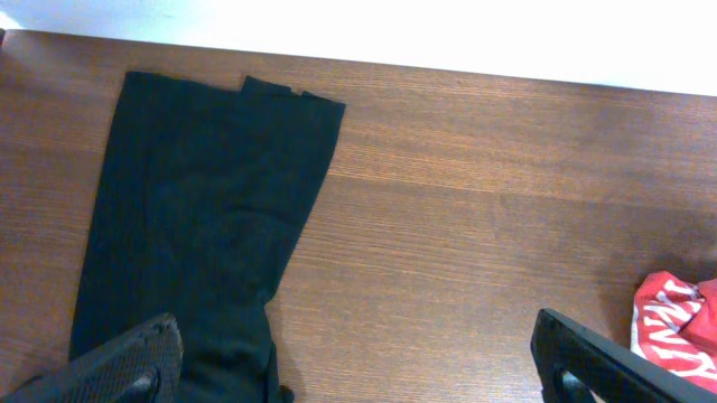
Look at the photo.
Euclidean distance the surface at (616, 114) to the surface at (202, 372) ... 21.8 in.
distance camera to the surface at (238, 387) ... 14.1 in.
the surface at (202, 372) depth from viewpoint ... 14.3 in.
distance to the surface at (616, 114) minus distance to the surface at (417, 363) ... 2.3 in.
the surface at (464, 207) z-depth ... 16.3 in.
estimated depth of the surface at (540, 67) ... 16.7 in.
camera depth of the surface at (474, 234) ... 16.1 in.
